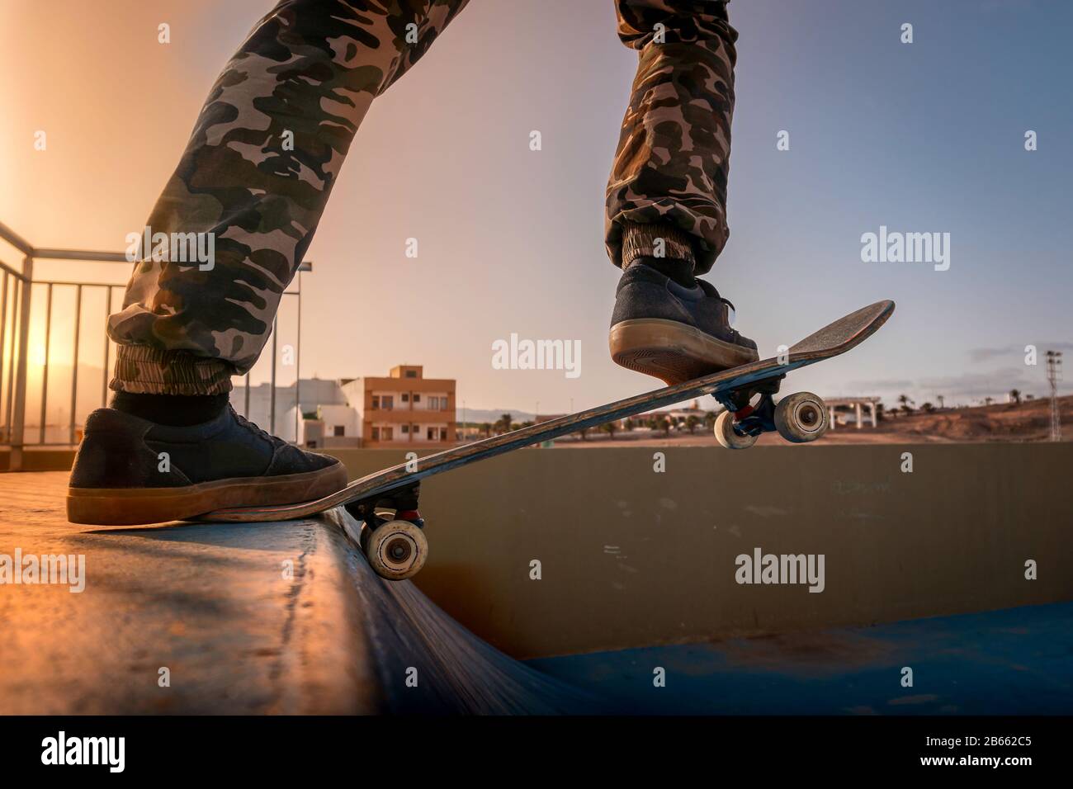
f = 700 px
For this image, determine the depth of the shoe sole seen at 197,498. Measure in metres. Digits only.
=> 0.684
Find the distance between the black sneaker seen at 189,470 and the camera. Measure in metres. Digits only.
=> 0.677
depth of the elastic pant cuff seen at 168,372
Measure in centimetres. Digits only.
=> 64.9
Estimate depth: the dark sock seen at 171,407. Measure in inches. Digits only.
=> 26.2
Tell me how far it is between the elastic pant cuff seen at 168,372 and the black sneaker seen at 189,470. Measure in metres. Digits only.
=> 0.096
